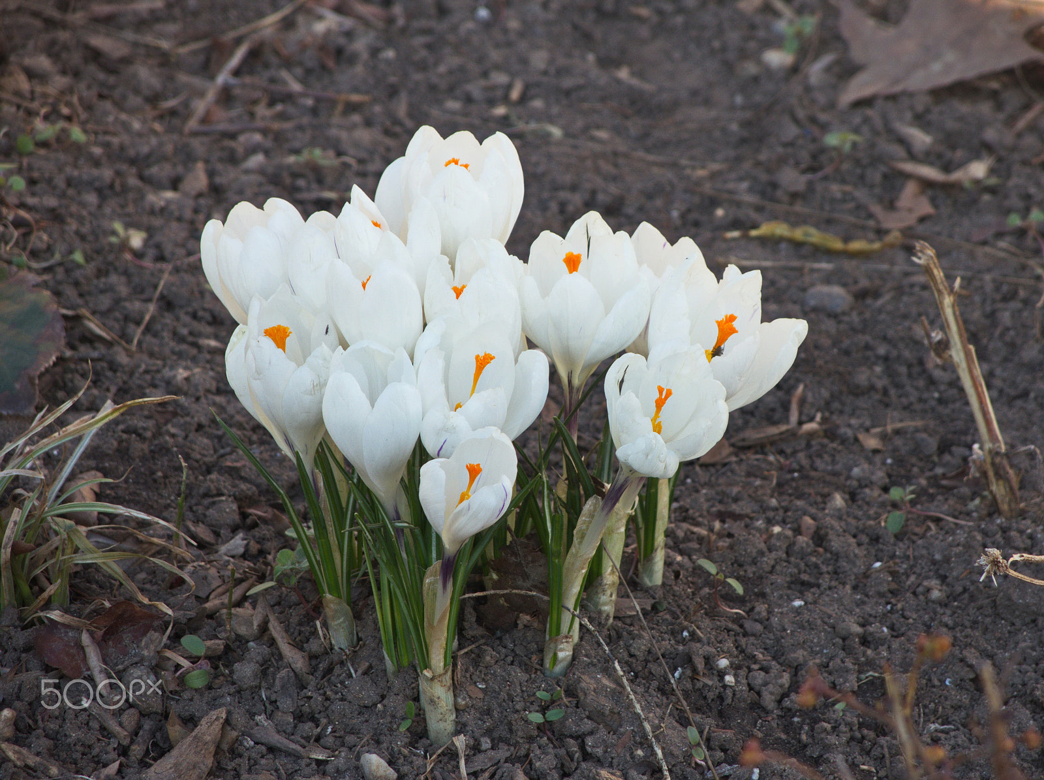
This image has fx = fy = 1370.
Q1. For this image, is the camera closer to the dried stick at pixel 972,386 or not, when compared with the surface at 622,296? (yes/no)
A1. No.

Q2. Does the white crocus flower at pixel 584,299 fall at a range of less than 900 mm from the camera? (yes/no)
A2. Yes.

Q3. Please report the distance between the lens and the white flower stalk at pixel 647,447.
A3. 363 mm.

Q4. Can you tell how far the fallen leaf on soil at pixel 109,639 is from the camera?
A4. 428 mm.

